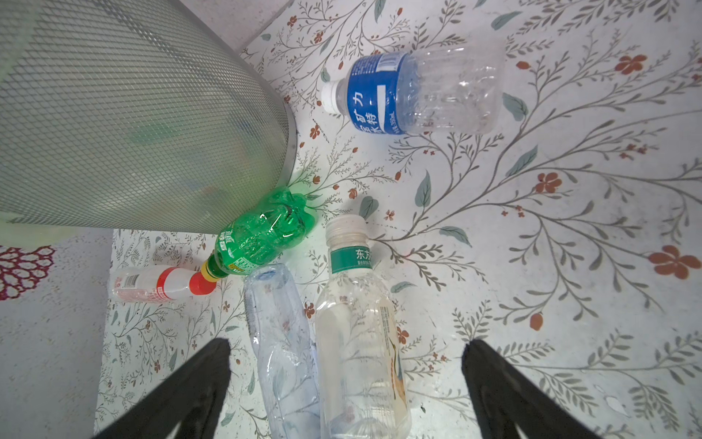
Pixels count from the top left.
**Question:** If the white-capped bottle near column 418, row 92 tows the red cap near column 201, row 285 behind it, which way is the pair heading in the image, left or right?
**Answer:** Right.

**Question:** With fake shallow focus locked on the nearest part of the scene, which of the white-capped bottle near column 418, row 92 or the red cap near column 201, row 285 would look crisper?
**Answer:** The white-capped bottle.

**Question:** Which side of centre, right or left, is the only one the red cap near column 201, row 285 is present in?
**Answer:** Left.

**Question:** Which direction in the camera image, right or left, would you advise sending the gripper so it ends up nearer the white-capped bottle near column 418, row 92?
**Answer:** Right.

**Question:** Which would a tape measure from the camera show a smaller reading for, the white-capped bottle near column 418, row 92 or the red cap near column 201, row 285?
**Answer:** The white-capped bottle.

